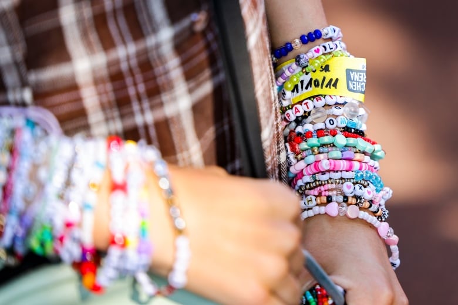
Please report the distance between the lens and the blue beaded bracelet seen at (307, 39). The depth is 48.0 cm.
